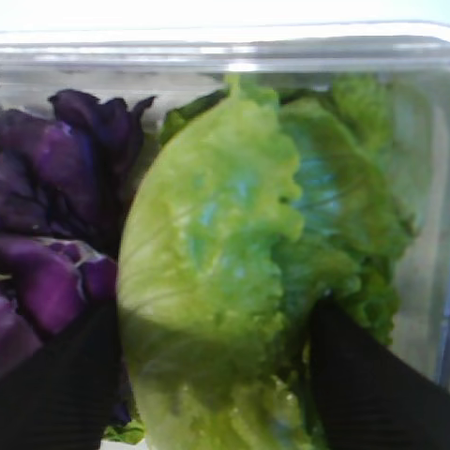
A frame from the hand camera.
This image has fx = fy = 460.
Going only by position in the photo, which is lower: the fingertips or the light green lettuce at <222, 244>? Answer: The fingertips
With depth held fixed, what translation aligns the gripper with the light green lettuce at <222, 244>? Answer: Right: 2mm, up: 35mm
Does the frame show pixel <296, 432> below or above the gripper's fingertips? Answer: Below
